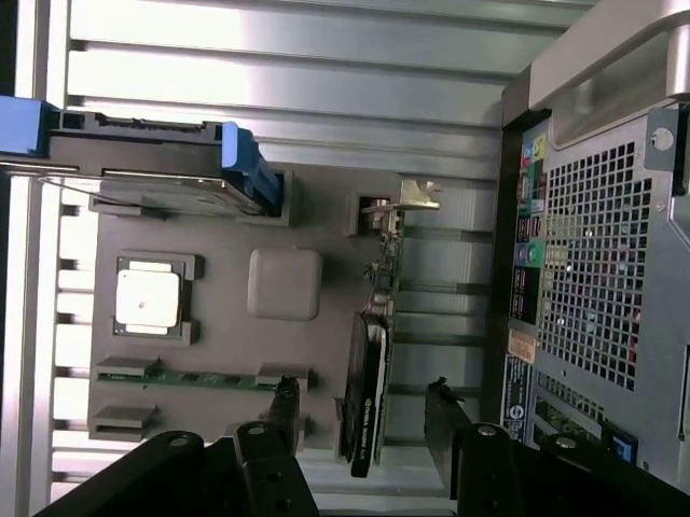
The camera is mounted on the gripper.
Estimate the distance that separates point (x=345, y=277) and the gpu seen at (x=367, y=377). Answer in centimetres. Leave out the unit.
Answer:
9
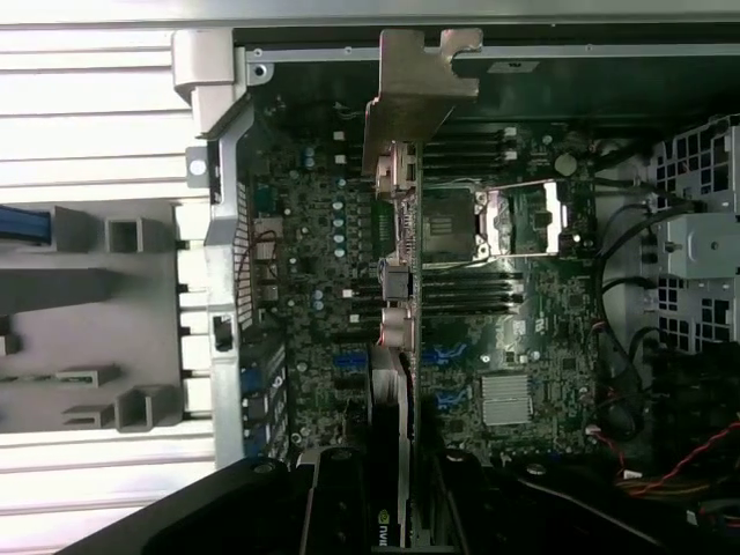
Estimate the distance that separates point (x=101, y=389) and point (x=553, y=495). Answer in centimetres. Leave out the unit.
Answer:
43
